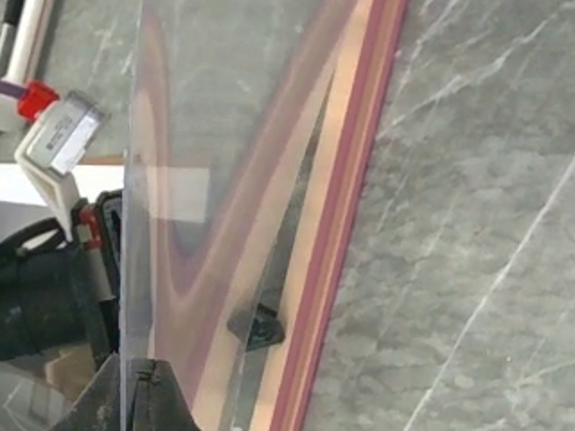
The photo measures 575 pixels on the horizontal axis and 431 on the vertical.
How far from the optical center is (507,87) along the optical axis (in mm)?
391

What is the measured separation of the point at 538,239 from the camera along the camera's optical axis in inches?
14.58

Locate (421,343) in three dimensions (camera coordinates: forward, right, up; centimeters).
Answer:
(40.4, 6.6, -6.5)

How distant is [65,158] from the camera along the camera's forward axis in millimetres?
386

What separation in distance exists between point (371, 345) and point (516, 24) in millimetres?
174

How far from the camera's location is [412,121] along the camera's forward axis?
0.426 metres

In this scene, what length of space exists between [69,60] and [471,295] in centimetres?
45.6

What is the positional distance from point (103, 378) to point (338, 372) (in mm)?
326

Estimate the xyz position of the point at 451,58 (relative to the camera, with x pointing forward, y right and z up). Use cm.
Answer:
(41.5, 8.0, 7.8)

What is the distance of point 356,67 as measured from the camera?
43.0 centimetres

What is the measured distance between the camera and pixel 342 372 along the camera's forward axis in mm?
436

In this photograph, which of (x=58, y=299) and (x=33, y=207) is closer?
(x=58, y=299)

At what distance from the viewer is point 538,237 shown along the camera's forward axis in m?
0.370

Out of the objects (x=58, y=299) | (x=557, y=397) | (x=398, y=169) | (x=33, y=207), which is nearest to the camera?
(x=557, y=397)

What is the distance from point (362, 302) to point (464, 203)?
0.255ft

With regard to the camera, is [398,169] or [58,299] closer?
[58,299]

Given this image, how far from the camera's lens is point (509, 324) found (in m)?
0.373

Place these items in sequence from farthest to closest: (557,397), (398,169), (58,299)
(398,169) > (58,299) > (557,397)

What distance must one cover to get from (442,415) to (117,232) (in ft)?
0.618

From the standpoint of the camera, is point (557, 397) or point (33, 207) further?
point (33, 207)

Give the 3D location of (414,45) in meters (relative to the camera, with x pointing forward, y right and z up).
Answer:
(0.431, 0.064, 0.088)

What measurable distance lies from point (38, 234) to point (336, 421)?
0.196 metres

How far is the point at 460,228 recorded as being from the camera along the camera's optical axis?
398mm
